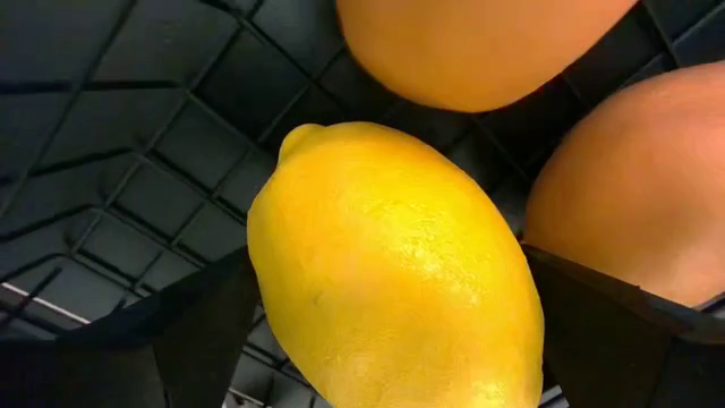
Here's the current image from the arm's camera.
[request] What's the z-distance of the lemon seen at (390, 272) from the camera? Round it.
[reply] It's roughly 0.07 metres from the lens.
